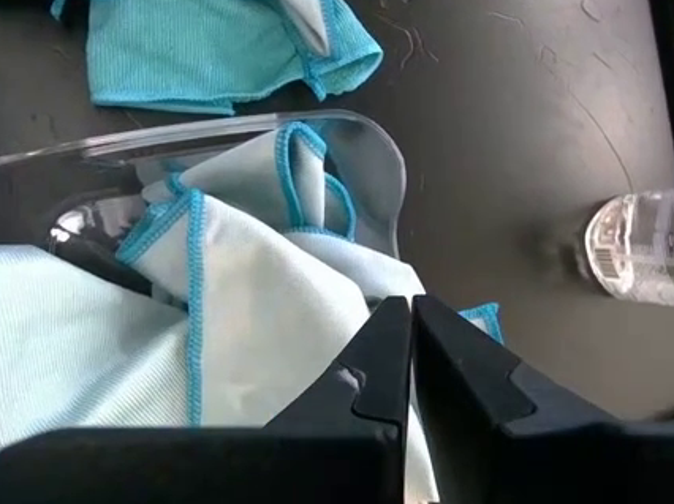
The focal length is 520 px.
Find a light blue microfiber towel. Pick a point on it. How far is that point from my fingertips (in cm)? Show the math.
Where the fingertips would meet: pixel (422, 323), depth ≈ 10.9 cm
Light blue microfiber towel: pixel (196, 46), depth ≈ 27.2 cm
Ahead = object depth - fingertip depth = 27.2 - 10.9 = 16.3 cm
Right of the fingertips ≈ -10.4 cm
Down from the fingertips ≈ -11.9 cm
Distance = √(ahead² + right² + down²) = √(16.3² + (-10.4)² + (-11.9)²) = 22.7 cm
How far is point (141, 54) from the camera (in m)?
0.26
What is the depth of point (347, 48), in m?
0.30
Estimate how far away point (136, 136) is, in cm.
18.2
